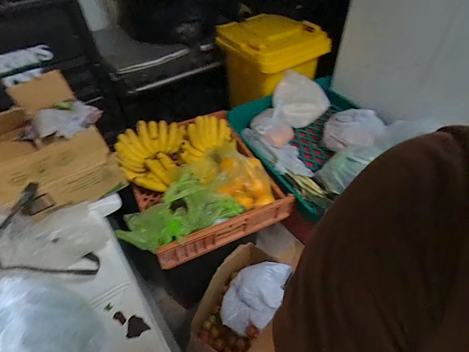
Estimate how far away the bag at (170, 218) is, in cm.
88.4
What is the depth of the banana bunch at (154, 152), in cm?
108.9
